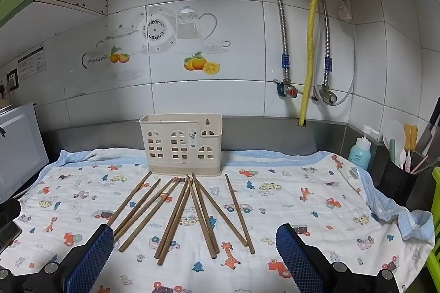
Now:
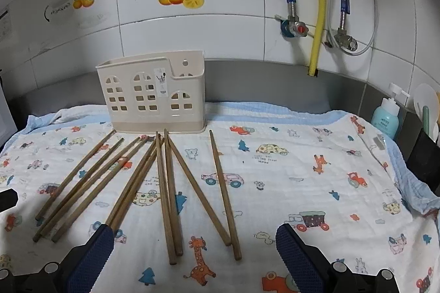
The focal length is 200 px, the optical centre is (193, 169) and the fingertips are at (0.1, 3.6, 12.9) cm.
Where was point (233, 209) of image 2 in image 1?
[246, 225]
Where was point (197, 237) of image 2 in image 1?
[226, 242]
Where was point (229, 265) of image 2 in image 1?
[248, 257]
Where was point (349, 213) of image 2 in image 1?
[325, 225]
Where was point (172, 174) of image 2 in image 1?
[204, 204]
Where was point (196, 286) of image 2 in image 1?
[229, 270]
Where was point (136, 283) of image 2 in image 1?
[191, 271]
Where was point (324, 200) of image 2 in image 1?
[307, 217]
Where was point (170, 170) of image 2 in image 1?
[202, 202]
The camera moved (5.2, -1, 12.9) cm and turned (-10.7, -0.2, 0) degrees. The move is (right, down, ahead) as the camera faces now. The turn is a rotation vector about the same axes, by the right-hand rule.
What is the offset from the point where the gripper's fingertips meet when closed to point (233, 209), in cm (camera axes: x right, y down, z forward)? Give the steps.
In image 1: (246, 225)
Lens distortion: too large to triangulate
Depth by eye ≈ 22.7 cm
Right of the camera ≈ 4.7 cm
Down from the camera ≈ 4.6 cm
Offset = (right, down, depth) - fingertips = (4.7, 4.6, 22.7) - (0.1, 3.6, 12.9) = (4.6, 1.0, 9.8) cm
Between the fingers? no
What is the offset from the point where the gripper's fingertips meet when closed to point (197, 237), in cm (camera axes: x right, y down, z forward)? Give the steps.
In image 1: (226, 242)
Lens distortion: too large to triangulate
Depth by eye ≈ 20.1 cm
Right of the camera ≈ 0.5 cm
Down from the camera ≈ 7.0 cm
Offset = (right, down, depth) - fingertips = (0.5, 7.0, 20.1) - (0.1, 3.6, 12.9) = (0.4, 3.4, 7.2) cm
Between the fingers? no
